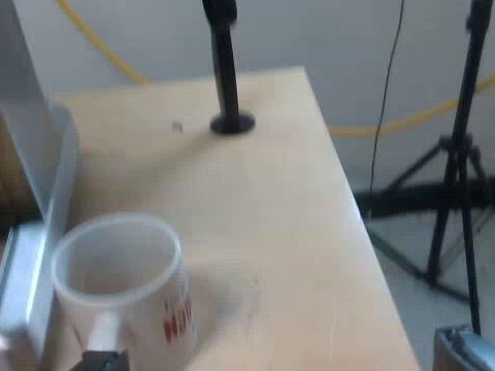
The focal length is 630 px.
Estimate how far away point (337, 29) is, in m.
1.350
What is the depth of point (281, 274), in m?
0.515
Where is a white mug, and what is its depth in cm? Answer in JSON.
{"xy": [121, 282], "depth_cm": 45.8}
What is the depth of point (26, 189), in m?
0.478
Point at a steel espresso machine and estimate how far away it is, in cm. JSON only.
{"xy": [2, 144], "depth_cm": 45.1}
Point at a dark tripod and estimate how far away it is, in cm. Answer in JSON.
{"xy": [460, 148], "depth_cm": 127.8}
